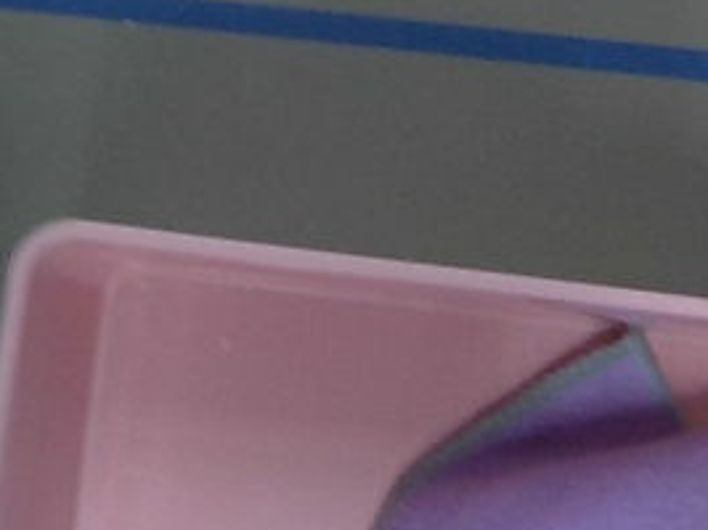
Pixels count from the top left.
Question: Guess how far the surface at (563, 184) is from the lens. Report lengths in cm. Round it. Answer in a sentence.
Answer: It's about 41 cm away.

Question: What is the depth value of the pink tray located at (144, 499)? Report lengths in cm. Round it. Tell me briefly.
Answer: Around 39 cm.

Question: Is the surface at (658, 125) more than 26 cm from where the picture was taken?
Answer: Yes

